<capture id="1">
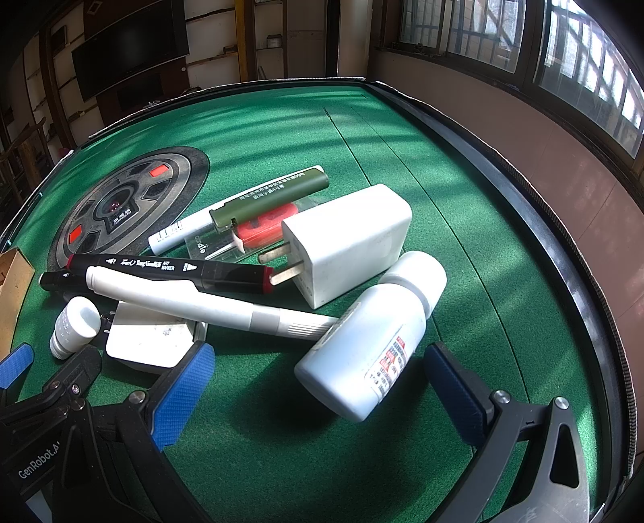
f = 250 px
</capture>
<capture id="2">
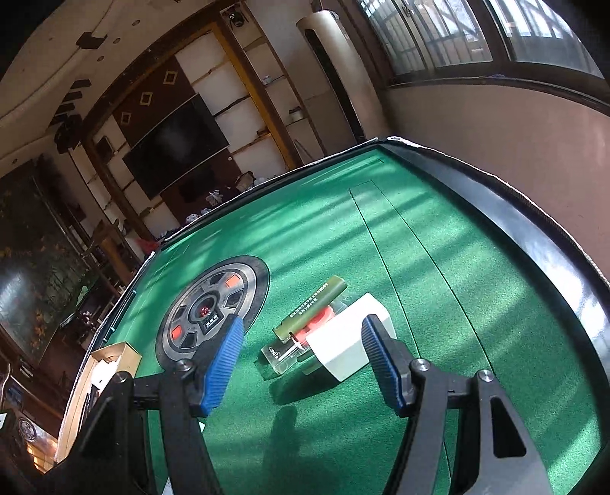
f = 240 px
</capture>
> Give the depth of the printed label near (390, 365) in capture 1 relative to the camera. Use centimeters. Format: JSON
{"answer_cm": 8.1}
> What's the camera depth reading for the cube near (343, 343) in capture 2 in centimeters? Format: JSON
{"answer_cm": 14.3}
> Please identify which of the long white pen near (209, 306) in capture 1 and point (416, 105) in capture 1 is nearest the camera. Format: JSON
{"answer": "long white pen near (209, 306) in capture 1"}
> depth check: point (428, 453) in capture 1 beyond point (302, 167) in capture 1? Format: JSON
{"answer": false}
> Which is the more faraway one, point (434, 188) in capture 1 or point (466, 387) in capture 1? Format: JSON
{"answer": "point (434, 188) in capture 1"}
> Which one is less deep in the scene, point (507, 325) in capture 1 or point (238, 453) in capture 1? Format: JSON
{"answer": "point (238, 453) in capture 1"}
